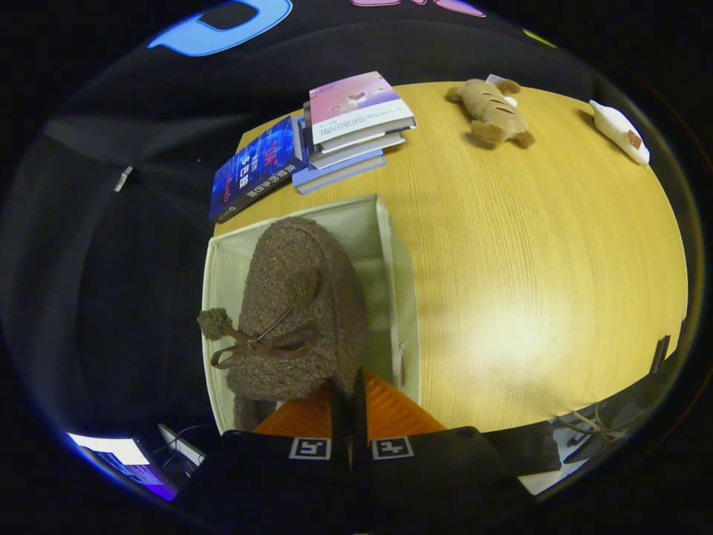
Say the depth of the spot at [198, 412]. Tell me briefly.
Roughly 23.0 in from the viewpoint.

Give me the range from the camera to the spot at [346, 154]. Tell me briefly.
The depth is 14.3 in.

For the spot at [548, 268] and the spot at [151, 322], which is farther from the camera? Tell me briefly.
The spot at [151, 322] sits farther back.

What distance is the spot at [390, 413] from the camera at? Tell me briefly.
3.5 in or so.

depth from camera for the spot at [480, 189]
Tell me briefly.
12.8 in, roughly.

